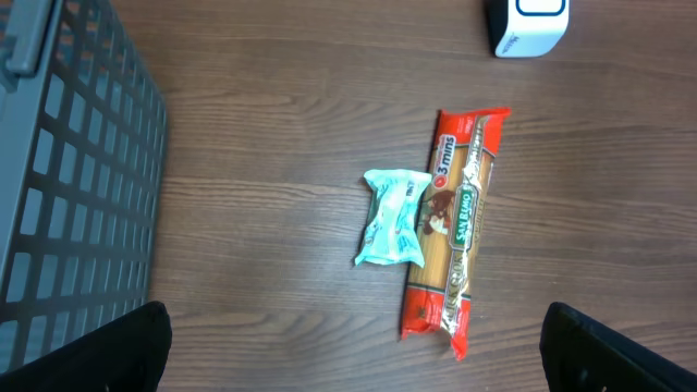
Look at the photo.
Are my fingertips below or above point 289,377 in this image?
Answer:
The fingertips appear above point 289,377 in the image.
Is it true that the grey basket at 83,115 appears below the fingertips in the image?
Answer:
No.
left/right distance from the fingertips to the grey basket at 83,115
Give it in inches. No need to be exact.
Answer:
8 inches to the left, more or less.
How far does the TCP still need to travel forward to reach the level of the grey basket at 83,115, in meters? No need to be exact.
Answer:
0.18 meters in the pointing direction.
